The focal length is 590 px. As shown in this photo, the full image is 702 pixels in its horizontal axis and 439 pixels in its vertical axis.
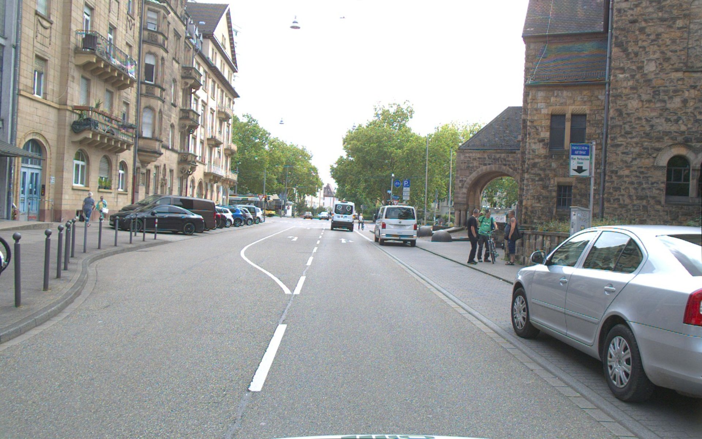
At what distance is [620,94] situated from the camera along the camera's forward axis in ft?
70.4

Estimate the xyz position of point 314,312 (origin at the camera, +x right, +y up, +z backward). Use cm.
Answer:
(-64, -140, -896)

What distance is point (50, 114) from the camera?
28148 mm

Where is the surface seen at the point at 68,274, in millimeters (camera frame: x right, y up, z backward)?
(-5652, -1098, -11593)

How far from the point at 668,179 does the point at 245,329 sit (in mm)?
23955

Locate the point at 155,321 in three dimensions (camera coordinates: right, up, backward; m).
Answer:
(-2.68, -1.34, -7.83)

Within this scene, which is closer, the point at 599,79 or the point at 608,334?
the point at 608,334

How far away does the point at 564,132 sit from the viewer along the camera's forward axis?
24.6 m

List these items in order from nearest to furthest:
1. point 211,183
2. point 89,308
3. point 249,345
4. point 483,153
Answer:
point 249,345 < point 89,308 < point 483,153 < point 211,183

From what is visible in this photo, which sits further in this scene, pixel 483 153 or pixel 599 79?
pixel 483 153

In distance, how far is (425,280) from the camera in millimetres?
13767

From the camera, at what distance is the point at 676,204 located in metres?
20.7

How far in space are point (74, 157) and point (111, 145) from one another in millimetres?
3744

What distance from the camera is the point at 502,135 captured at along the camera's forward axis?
48642mm

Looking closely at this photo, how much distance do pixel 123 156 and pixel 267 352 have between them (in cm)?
3521

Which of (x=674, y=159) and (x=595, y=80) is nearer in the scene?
(x=595, y=80)

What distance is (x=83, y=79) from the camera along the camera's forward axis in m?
31.2

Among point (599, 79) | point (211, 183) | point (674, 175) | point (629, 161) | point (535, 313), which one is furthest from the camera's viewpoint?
point (211, 183)

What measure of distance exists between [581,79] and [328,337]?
68.1ft

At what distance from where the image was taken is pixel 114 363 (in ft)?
18.6

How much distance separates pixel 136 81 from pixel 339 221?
70.2 ft

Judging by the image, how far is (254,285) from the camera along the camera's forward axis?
11.8 metres

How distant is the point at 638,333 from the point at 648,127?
1854cm
